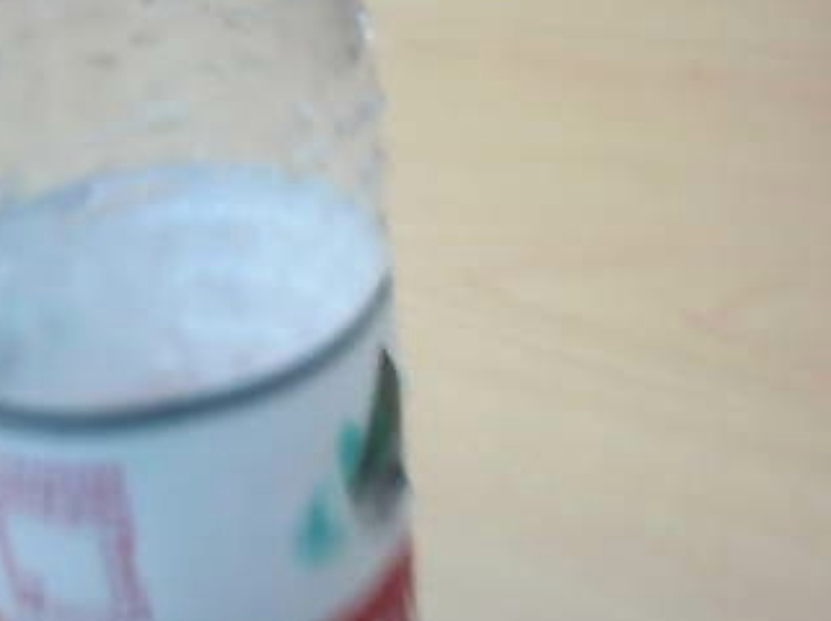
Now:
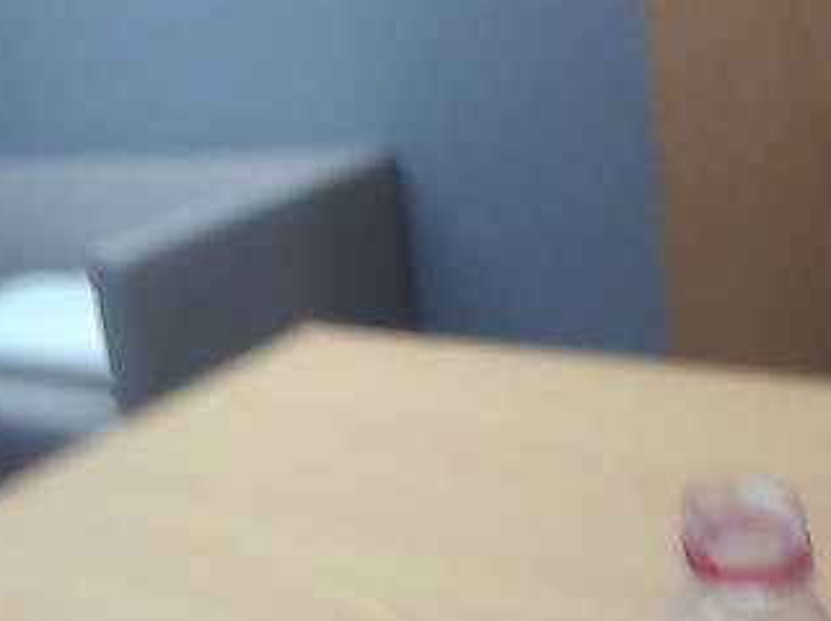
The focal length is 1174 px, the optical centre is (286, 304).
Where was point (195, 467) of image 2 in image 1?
out of view
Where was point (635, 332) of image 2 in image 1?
out of view
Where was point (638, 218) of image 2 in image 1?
out of view
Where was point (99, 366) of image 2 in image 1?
out of view
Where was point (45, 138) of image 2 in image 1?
out of view
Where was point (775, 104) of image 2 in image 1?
out of view
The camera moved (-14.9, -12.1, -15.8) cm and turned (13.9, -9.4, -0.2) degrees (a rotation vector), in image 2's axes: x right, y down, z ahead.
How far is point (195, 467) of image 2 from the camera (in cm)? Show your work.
Same point in image 1: out of view, so can't triangulate
Estimated depth ≈ 96.6 cm
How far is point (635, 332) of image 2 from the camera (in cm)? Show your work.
Same point in image 1: out of view, so can't triangulate
Estimated depth ≈ 208.3 cm
